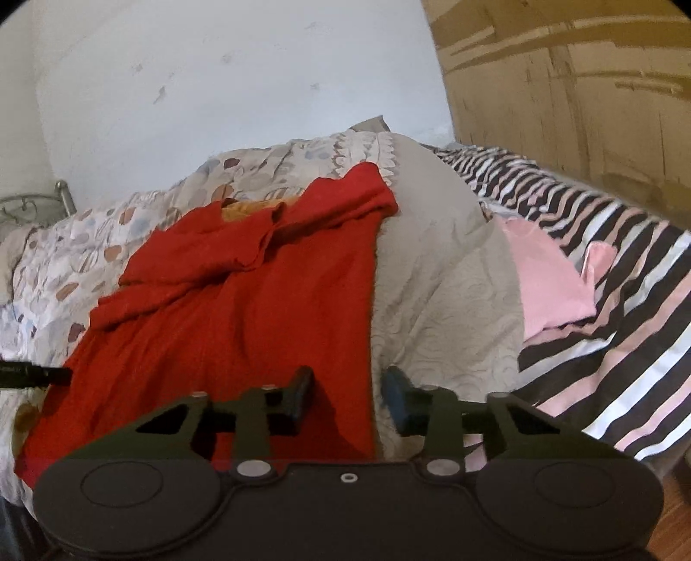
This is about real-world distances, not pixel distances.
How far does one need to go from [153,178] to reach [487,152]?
164.9 cm

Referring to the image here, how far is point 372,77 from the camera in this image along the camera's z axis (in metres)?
1.257

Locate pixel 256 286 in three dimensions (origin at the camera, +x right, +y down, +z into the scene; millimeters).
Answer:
(-69, -8, 234)

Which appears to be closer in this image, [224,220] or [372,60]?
[224,220]

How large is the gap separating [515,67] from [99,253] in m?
1.206

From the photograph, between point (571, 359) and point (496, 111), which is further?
point (496, 111)

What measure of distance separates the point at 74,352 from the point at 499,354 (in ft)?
1.365

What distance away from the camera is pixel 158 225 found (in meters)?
0.625

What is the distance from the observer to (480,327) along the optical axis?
173mm

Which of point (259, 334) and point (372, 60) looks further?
point (372, 60)

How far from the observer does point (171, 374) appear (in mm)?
180

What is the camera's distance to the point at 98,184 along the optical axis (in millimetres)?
1417

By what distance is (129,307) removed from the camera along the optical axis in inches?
11.70

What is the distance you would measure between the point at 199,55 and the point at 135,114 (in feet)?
1.561

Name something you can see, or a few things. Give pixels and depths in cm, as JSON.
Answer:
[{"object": "white wall", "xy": [216, 86], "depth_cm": 123.9}, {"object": "pink garment", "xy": [553, 281], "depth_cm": 22.6}]

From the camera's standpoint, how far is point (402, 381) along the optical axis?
0.363 ft

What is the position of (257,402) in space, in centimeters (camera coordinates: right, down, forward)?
(-2.6, 3.0, 8.7)

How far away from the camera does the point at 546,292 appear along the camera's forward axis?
8.49 inches
